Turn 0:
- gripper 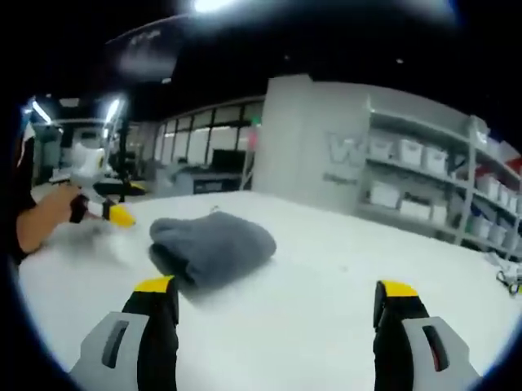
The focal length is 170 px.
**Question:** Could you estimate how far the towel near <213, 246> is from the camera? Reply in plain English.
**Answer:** The camera is 22.2 cm from the towel near <213, 246>.

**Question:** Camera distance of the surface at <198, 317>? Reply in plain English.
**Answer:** Estimated at 16.1 cm.

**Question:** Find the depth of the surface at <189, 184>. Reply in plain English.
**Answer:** It's 204.2 cm away.

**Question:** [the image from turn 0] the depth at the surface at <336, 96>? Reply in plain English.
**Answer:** 224.5 cm, roughly.

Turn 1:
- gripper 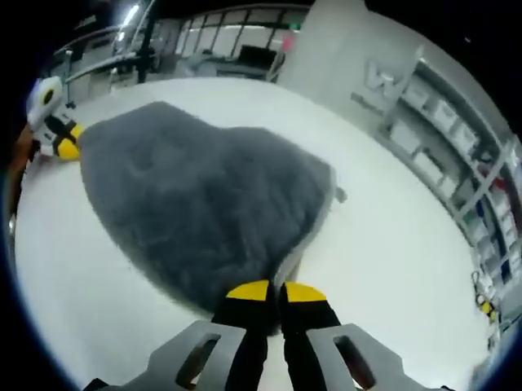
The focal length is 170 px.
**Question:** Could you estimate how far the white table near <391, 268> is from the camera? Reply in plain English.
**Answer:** The camera is 17.9 cm from the white table near <391, 268>.

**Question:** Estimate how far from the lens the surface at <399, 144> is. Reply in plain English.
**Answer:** The depth is 158.3 cm.

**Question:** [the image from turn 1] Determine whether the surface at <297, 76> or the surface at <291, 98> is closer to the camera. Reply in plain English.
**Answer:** The closer one is the surface at <291, 98>.

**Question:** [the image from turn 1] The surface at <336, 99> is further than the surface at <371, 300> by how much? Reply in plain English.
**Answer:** Approximately 192.8 cm.

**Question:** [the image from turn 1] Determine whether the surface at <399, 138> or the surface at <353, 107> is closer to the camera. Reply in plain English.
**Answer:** The surface at <399, 138> is in front.

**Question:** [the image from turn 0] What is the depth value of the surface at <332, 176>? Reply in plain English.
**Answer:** 242.8 cm or so.

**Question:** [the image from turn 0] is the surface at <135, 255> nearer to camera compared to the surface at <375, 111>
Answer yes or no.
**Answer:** Yes.

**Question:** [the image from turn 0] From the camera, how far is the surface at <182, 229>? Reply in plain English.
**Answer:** Close to 25.1 cm.

